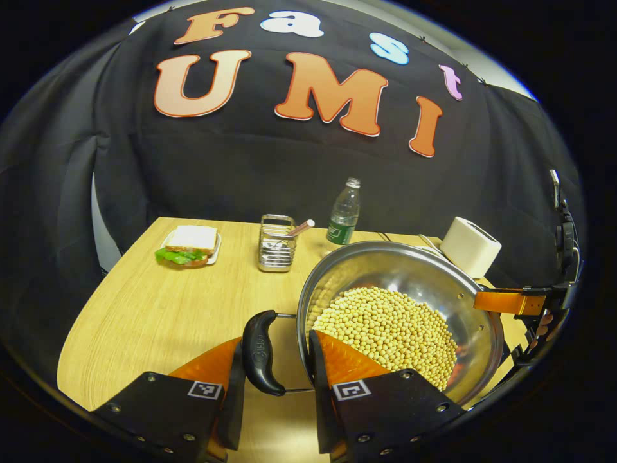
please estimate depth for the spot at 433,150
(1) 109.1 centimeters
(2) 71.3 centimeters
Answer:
2
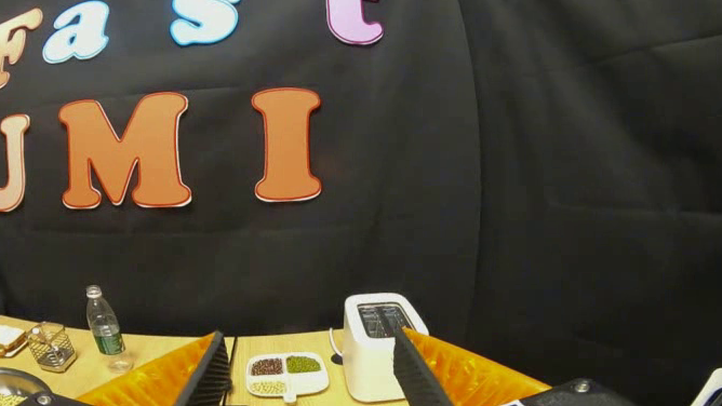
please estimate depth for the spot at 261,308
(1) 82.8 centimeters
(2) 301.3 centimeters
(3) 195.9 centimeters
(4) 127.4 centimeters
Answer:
1
